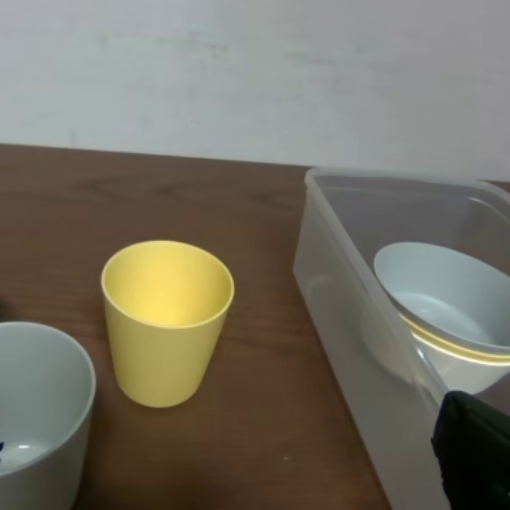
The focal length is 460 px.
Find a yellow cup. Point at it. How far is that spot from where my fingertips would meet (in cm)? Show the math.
Where the fingertips would meet: pixel (202, 419), depth ≈ 9.5 cm
Yellow cup: pixel (167, 284), depth ≈ 30.2 cm
Forward = object depth - fingertip depth = 30.2 - 9.5 = 20.7 cm
Right of the fingertips ≈ -2.5 cm
Down from the fingertips ≈ -1.6 cm
Total distance = sqrt(forward^2 + right^2 + down^2) = sqrt(20.7^2 + (-2.5)^2 + (-1.6)^2) = 20.9 cm
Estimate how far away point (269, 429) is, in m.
0.290
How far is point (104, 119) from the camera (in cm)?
56.9
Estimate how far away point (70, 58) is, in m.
0.524
